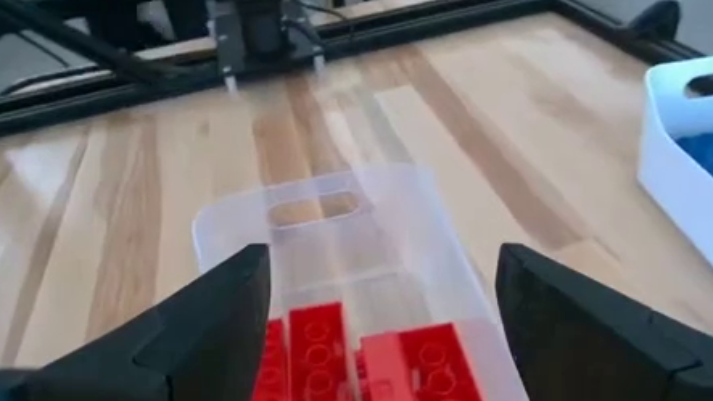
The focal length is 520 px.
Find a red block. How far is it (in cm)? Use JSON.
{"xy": [317, 366], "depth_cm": 27.0}
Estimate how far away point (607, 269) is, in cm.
32.8
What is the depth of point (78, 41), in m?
0.567
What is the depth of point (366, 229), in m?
0.389
